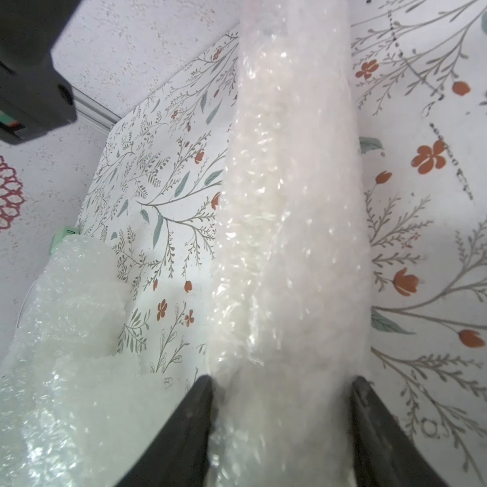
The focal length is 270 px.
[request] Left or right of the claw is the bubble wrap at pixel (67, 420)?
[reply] Left.
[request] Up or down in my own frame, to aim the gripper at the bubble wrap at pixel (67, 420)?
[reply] Down.
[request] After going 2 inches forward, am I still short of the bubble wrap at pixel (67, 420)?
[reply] No.
